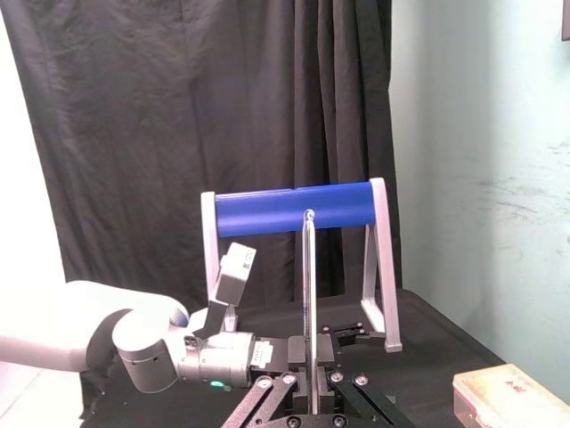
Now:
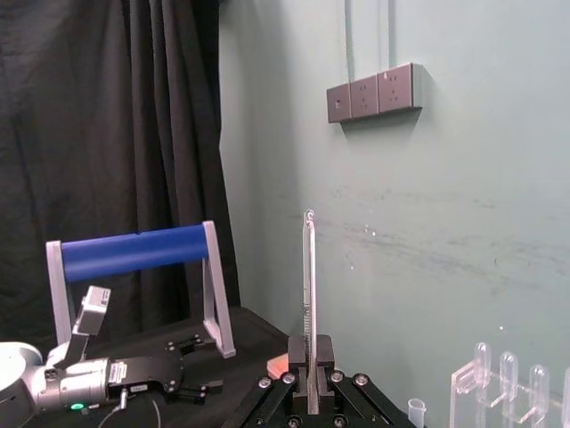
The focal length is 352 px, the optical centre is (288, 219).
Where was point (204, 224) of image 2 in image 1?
[372, 181]
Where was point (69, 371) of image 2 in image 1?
[209, 341]
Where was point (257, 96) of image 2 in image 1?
[440, 31]
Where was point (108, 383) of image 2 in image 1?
[250, 366]
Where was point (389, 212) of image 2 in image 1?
out of view
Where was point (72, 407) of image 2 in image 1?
[212, 383]
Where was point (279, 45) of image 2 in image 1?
out of view
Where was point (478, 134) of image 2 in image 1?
out of view
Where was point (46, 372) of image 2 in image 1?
[186, 338]
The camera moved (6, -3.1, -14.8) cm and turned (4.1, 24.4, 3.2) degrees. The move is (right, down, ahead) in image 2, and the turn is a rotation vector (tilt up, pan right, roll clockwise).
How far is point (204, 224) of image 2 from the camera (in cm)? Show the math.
Same point in image 1: (372, 181)
Lens distortion: small
With the camera's turn undone = (372, 181) rotated by (-4.1, -24.4, -3.2) degrees = (218, 207)
Parallax in y = 207 - 224 = -17 px
Pixels from centre = 207 - 219 = -12 px
Depth = (focal length * move down - pixels from centre * move ahead) / parallax = (352 * (-3.1) - (-12) * (-14.8)) / (-17) = (-1091.2 - 177.6) / (-17) = -1268.8 / (-17) = 74.6 cm
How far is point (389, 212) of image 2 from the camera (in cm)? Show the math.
Same point in image 1: out of view, so can't triangulate
Depth ~ 84.7 cm
